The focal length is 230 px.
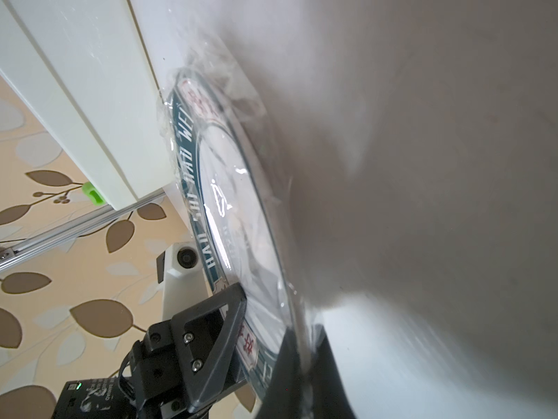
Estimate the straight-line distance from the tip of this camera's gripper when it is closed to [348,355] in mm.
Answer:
58

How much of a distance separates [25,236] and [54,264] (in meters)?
0.094

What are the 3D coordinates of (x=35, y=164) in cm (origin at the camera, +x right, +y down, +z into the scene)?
(-52.4, -9.1, 56.3)

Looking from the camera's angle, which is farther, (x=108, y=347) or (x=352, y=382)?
(x=108, y=347)

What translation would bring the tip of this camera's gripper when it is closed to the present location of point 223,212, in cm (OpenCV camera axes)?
(-4.2, -4.8, 4.7)

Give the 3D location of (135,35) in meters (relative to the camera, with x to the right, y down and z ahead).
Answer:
(-0.101, -0.116, 0.176)

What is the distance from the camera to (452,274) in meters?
0.056

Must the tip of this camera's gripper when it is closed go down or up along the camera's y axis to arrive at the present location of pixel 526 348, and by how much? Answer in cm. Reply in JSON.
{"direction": "up", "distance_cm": 2.0}

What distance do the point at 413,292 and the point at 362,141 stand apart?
0.152 feet

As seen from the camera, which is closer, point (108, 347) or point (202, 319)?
point (202, 319)

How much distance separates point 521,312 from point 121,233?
3.041 feet

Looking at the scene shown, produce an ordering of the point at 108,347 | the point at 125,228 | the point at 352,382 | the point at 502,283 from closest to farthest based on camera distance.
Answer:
the point at 502,283 → the point at 352,382 → the point at 108,347 → the point at 125,228

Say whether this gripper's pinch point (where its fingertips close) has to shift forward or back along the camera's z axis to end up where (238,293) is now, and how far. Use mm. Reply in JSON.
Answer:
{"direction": "forward", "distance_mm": 65}

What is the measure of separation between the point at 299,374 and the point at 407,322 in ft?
0.134

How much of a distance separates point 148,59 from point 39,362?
0.796 m

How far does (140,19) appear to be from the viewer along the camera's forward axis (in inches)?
6.47

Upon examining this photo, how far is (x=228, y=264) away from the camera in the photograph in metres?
0.165

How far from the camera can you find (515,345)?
0.050 m

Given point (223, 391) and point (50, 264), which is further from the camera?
point (50, 264)

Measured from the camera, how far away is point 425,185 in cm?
5.1

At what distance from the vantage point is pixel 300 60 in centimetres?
6.3

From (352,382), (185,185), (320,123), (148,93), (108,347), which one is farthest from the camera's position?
(108,347)

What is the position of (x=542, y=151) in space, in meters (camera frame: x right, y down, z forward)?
(0.042, -0.008, 0.033)

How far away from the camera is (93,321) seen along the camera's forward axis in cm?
68.8

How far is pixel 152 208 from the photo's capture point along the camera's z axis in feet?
2.768

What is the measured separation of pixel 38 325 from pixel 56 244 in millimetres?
203

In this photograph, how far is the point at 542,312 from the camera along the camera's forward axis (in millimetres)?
42
